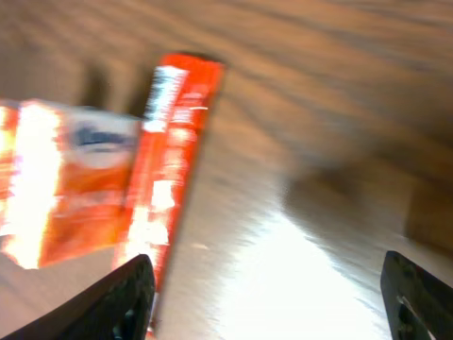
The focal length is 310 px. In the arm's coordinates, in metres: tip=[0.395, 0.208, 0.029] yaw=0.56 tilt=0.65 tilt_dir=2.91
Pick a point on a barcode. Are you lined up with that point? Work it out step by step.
Barcode: pixel (169, 76)
Where the gripper would land if lowered vertically: (304, 253)
Gap right in the image ~ -0.068 m
Gap up in the image ~ 0.082 m
Image right, in the arm's axes = (cos(yaw), sin(yaw)) = (cos(0.56), sin(0.56)) = (0.847, 0.531)
Image up, in the arm's axes = (-sin(yaw), cos(yaw)) = (-0.531, 0.847)
Move = gap right * image right + gap up * image up = -0.068 * (0.847, 0.531) + 0.082 * (-0.531, 0.847) = (-0.101, 0.033) m
New position = tip + move = (0.395, 0.208) + (-0.101, 0.033) = (0.294, 0.241) m
Distance to move = sqrt((-0.101)**2 + 0.033**2) = 0.106 m
Lined up (within 0.02 m)? 0.106 >= 0.02, so no
